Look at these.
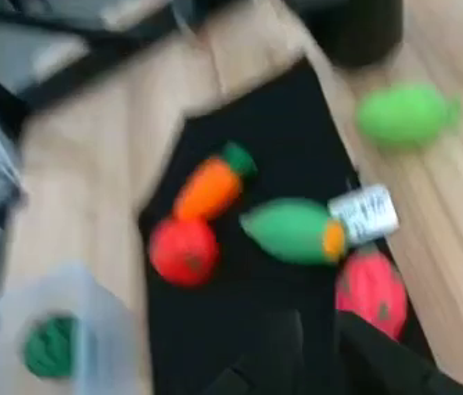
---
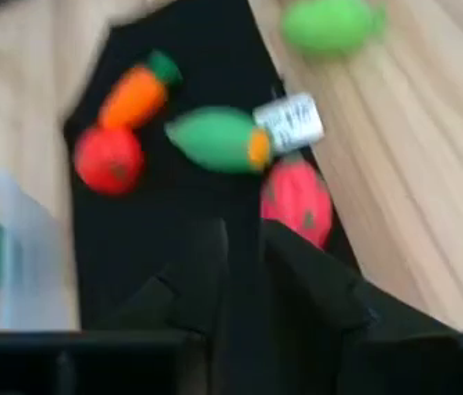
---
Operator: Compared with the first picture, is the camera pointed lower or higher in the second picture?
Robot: Lower
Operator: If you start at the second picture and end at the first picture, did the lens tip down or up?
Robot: Up
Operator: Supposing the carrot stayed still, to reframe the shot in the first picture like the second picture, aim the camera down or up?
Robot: Down
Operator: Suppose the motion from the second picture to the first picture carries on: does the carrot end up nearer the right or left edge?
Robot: Right
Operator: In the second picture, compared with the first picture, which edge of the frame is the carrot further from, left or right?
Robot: Right
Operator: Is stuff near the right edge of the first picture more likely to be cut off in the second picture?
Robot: No
